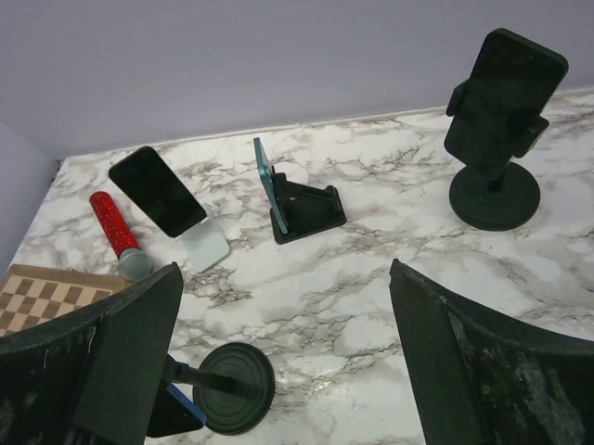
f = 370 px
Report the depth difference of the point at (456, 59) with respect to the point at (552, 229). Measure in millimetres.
The point at (456, 59) sits 79mm further back.

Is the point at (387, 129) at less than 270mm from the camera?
No

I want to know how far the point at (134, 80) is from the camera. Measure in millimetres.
Depth: 648mm.

